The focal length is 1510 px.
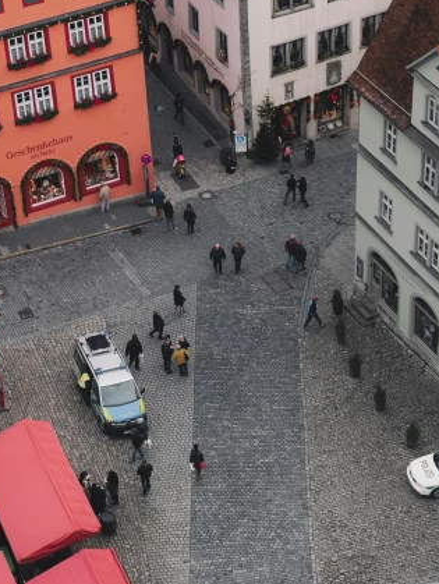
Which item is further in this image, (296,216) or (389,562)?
(296,216)

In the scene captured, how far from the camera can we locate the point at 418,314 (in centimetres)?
6076

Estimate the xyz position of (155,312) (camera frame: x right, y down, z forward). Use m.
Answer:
(-2.65, 0.87, 62.59)

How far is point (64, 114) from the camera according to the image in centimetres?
6746

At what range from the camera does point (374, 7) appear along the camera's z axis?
7380 cm

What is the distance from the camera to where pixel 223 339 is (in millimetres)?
62831

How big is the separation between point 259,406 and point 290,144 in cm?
1996

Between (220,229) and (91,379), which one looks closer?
(91,379)

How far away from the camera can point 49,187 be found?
69757 millimetres

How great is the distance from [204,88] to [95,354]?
22.9 metres

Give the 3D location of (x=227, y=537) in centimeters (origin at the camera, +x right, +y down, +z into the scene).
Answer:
(30, 868, 5349)

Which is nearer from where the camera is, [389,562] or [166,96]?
[389,562]

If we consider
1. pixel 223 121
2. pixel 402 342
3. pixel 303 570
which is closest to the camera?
pixel 303 570

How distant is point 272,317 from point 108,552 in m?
16.8

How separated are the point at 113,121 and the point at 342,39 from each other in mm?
12745

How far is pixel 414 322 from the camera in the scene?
61.1 m

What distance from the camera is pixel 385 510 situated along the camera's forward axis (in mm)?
54342

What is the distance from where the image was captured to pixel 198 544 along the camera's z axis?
53247mm

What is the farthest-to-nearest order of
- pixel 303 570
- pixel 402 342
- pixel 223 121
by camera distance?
pixel 223 121
pixel 402 342
pixel 303 570

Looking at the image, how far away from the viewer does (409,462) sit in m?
56.4

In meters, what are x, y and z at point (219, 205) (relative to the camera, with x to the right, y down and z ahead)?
(0.00, -4.05, 71.04)

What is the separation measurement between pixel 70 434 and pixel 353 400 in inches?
439

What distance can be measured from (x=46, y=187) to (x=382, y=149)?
1781 cm
